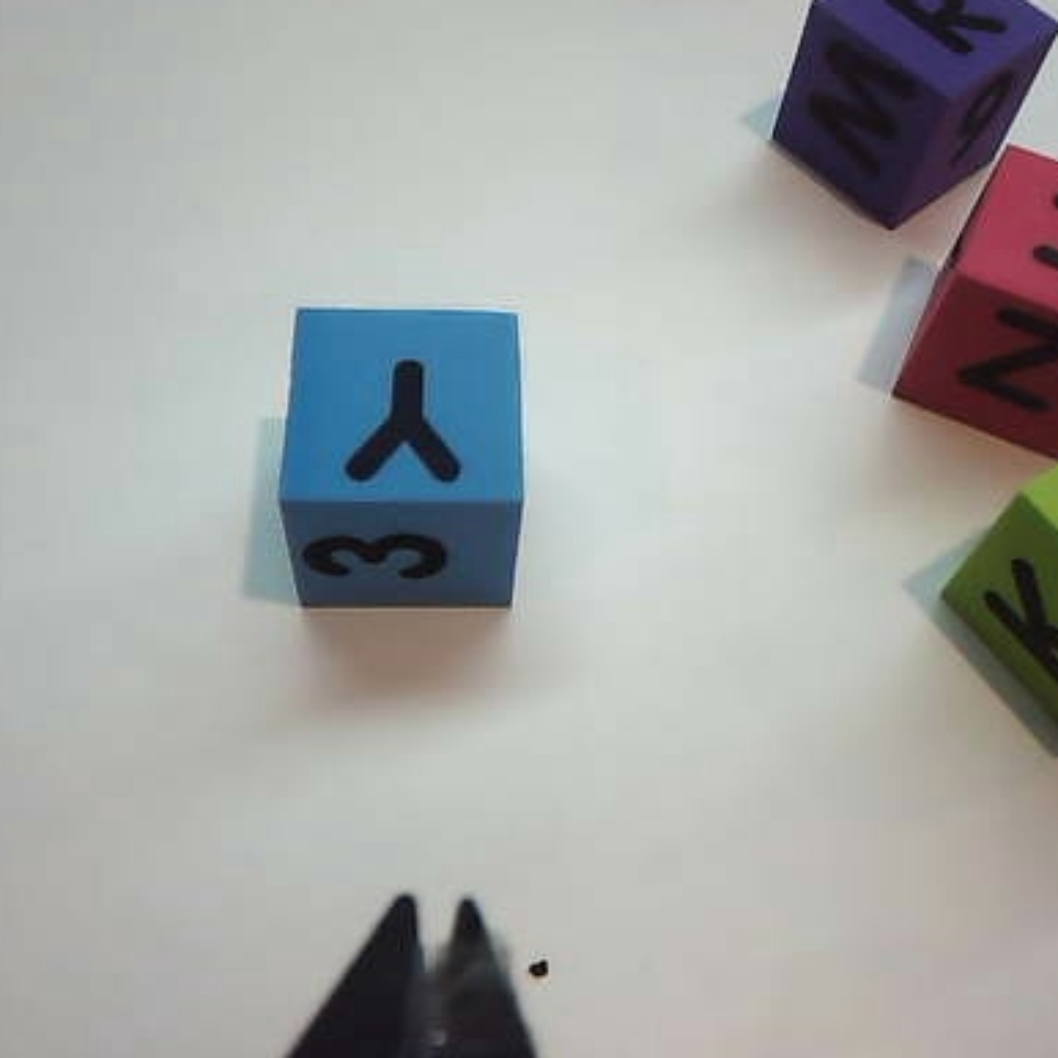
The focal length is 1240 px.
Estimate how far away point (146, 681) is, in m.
0.280
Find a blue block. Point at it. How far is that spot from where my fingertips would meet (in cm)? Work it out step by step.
Where the fingertips would meet: at (430, 948), depth ≈ 9.5 cm
Blue block: at (404, 420), depth ≈ 26.3 cm
Ahead = object depth − fingertip depth = 26.3 − 9.5 = 16.8 cm
Right of the fingertips ≈ -2.2 cm
Down from the fingertips ≈ -4.4 cm
Straight-line distance = √(ahead² + right² + down²) = √(16.8² + (-2.2)² + (-4.4)²) = 17.5 cm
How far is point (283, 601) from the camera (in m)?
0.293
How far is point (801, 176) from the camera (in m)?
0.383
